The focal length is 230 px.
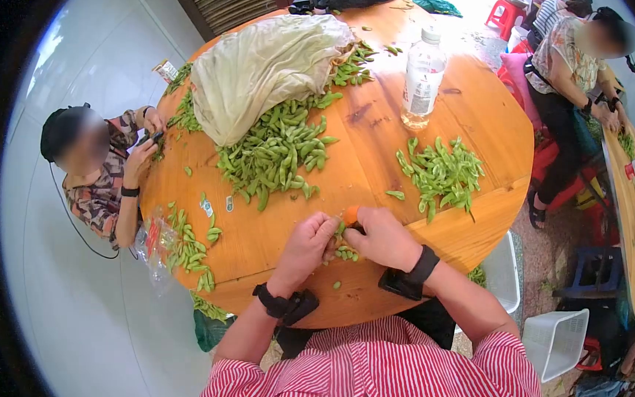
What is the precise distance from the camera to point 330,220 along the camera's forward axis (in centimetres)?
33.5

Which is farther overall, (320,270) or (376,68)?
(376,68)

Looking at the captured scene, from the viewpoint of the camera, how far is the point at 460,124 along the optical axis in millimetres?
391

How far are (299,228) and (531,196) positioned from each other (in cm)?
137.8

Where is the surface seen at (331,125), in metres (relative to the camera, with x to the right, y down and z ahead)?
(0.026, -0.152, 0.456)

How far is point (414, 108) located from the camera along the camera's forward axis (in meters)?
0.354

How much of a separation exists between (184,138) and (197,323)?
97.5 centimetres

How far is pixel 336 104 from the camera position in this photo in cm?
47.1

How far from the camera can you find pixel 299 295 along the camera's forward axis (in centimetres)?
33.3

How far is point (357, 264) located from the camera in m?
0.361

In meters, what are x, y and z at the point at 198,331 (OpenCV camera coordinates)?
(-0.693, 0.728, 0.979)

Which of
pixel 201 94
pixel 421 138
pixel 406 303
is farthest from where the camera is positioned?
pixel 201 94

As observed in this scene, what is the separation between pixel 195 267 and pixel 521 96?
1460mm

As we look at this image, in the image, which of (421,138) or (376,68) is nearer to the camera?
(421,138)

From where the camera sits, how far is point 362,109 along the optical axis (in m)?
0.449

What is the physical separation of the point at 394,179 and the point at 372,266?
0.525 feet

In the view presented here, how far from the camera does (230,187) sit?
0.456m

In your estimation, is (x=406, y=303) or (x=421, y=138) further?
(x=421, y=138)

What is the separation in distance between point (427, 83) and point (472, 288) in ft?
1.019

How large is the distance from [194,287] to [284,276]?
26.4cm

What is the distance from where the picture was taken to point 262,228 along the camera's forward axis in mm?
414

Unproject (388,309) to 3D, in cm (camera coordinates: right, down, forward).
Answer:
(11.5, 18.5, 33.0)

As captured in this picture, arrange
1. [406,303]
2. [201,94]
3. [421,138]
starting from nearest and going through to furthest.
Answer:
[406,303] < [421,138] < [201,94]
